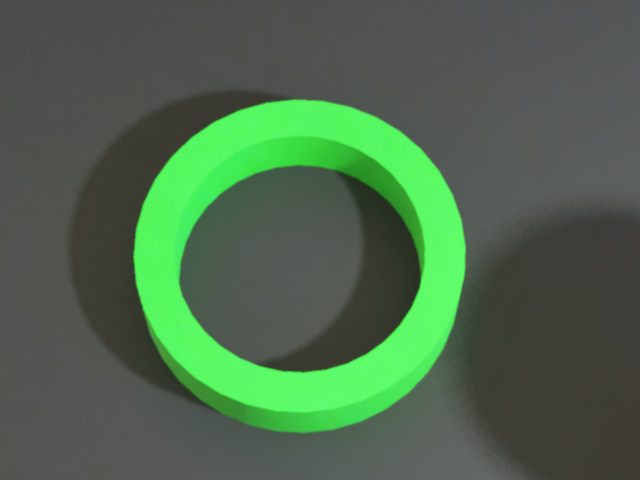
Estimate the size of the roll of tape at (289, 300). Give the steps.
Real span: about 10.2 cm
Edge pixels: (261, 427), (333, 104)
Span in pixels = sqrt((333 - 261)^2 + (427 - 104)^2) = 331 px
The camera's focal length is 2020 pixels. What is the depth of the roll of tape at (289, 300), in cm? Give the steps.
Distance = focal length * real span / span in pixels = 2020 * 10.2 / 331 = 62.2 cm
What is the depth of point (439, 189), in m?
0.617
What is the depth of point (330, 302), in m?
0.630
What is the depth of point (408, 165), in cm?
62.0
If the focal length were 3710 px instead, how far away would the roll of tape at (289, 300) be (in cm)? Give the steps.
Distance = focal length * real span / span in pixels = 3710 * 10.2 / 331 = 114.3 cm
